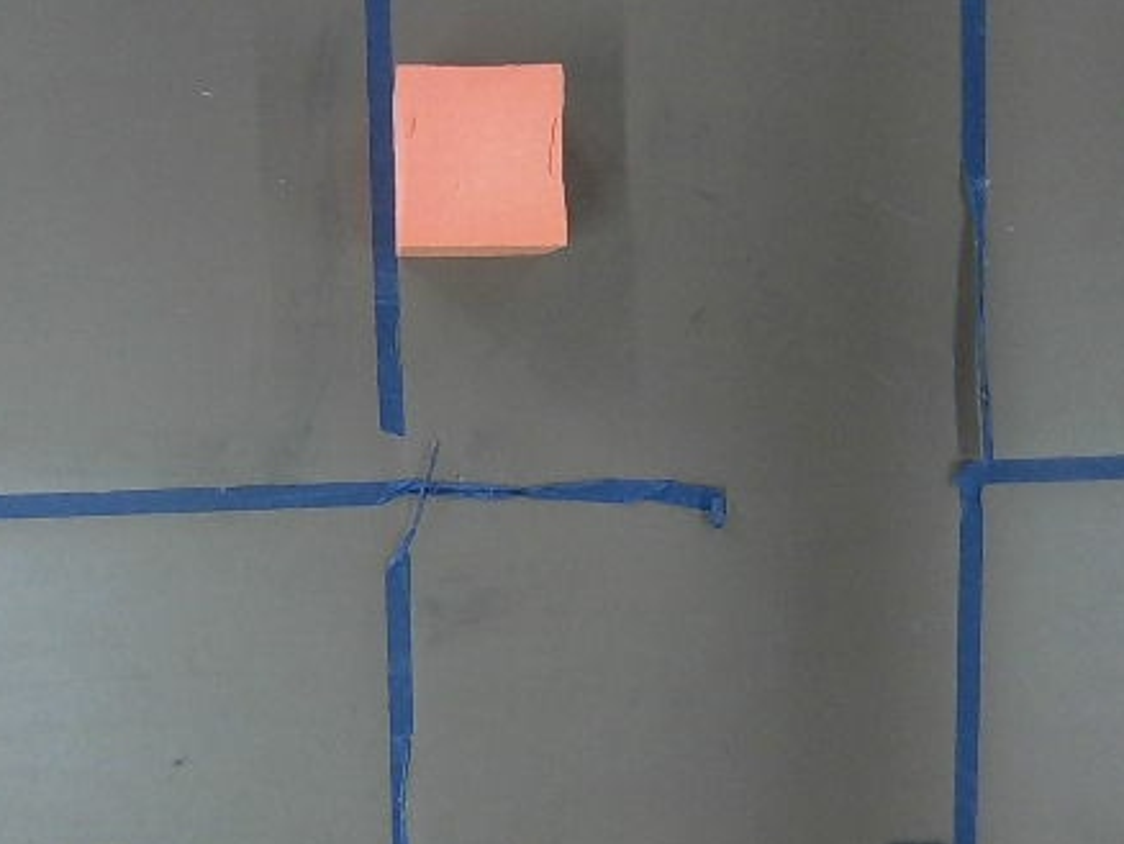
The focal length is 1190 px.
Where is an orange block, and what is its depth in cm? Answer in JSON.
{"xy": [478, 126], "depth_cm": 41.9}
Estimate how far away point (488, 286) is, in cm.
47.9
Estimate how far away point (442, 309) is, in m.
0.480
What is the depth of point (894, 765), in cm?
50.1
